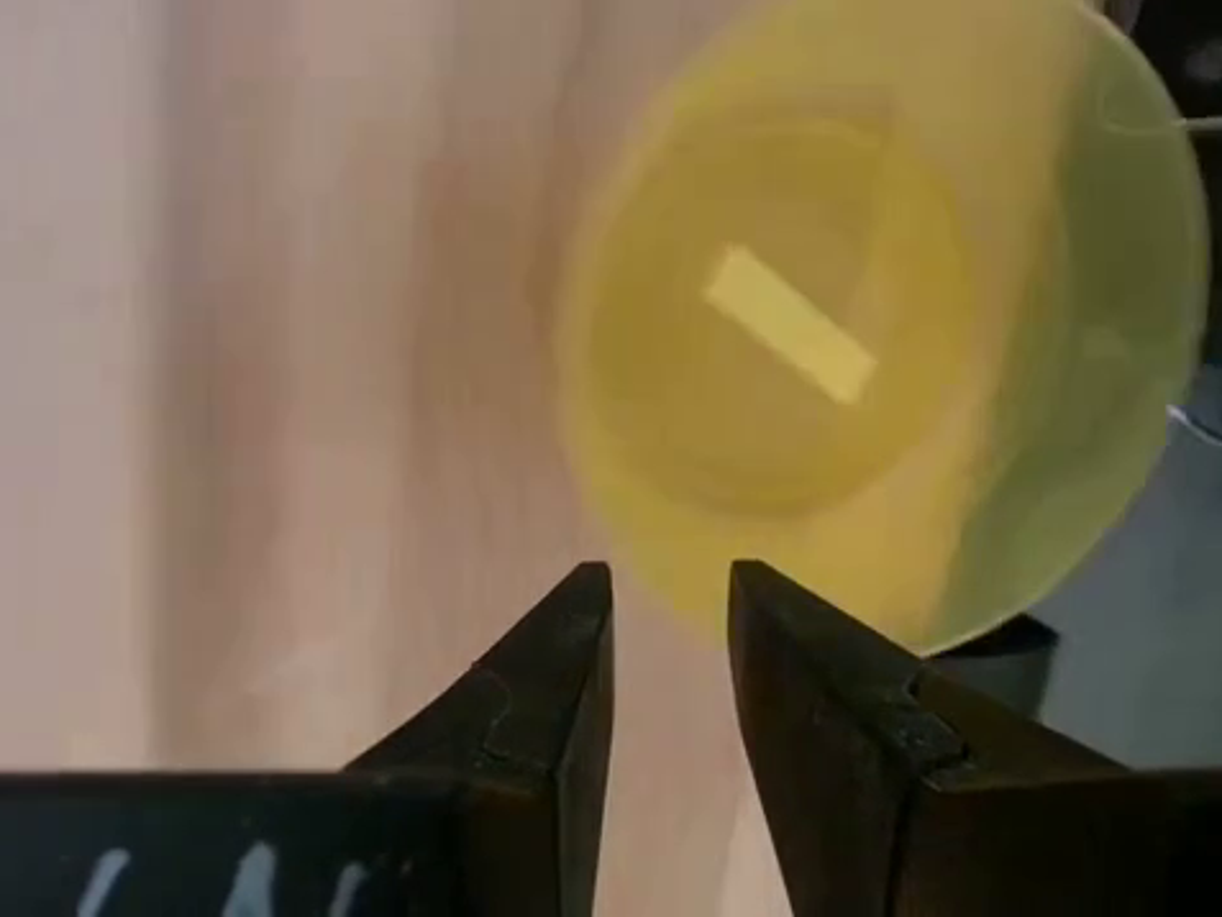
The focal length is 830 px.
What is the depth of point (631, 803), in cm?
20.9
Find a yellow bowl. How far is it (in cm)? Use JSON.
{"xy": [879, 329], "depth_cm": 18.5}
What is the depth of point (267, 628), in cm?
17.4
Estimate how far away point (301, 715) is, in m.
0.18
